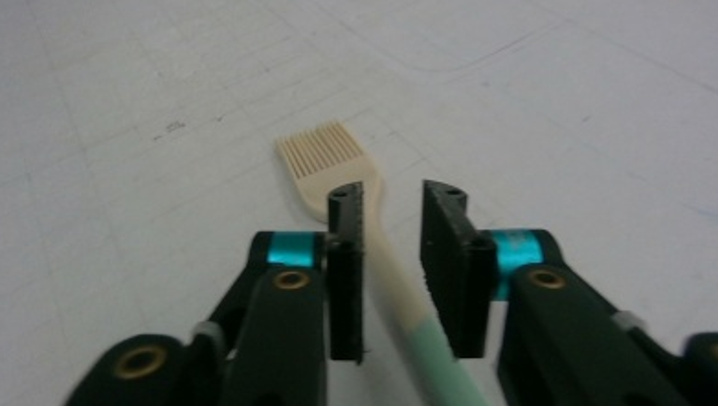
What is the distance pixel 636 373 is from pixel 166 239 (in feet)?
0.473

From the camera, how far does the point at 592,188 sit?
153 mm

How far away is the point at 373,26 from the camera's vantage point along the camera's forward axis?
9.11 inches

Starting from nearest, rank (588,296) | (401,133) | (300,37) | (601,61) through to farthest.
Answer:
(588,296) → (401,133) → (601,61) → (300,37)

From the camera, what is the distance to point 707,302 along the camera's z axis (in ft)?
0.409

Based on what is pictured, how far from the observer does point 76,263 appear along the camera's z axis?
142mm

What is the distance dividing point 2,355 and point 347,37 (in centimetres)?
20.4

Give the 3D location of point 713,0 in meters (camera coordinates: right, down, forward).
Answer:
(0.203, -0.116, 0.231)

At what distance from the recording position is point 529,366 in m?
0.064

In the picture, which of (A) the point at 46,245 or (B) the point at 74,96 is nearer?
(A) the point at 46,245

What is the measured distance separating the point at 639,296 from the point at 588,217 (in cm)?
3.1

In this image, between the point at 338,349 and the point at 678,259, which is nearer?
the point at 338,349

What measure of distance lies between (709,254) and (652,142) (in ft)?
0.175

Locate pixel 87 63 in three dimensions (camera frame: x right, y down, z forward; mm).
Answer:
(-154, -79, 222)

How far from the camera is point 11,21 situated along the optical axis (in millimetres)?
256

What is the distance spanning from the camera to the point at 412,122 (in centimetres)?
18.0

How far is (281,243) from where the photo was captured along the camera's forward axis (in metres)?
0.079

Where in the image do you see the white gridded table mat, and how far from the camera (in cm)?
[149, 92], 20.3 cm

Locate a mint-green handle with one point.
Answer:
(381, 258)
